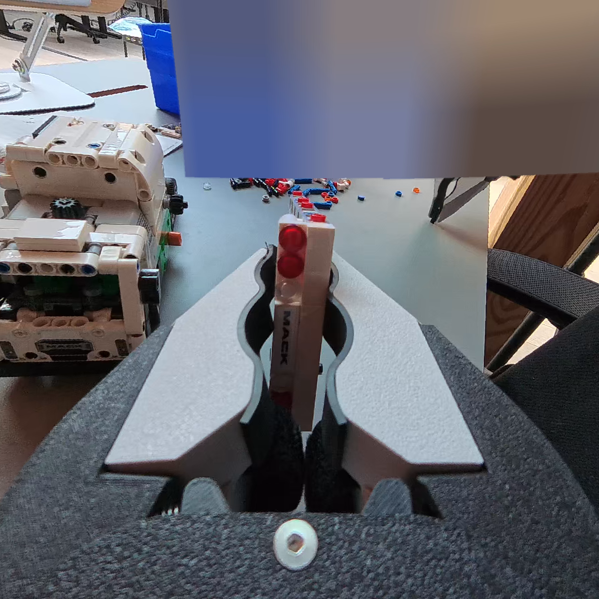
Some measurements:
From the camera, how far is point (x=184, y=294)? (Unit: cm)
Looks like 25.8 centimetres.

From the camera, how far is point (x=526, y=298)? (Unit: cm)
Looks like 40.1 centimetres.

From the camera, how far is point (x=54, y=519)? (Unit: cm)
Looks like 5.7 centimetres.

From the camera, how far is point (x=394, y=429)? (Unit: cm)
Looks like 7.0 centimetres.

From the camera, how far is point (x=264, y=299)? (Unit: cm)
Looks like 10.7 centimetres.

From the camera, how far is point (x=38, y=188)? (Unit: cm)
Looks like 18.7 centimetres.

